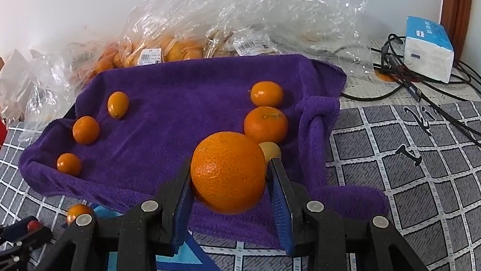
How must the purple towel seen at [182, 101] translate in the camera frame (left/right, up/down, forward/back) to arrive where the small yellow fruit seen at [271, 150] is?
9.6 cm right; 4.3 cm down; 10.9 cm back
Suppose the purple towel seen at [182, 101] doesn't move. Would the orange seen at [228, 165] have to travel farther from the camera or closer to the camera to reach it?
farther
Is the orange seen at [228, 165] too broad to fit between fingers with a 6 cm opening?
no
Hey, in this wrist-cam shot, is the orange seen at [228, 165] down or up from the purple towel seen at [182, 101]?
down
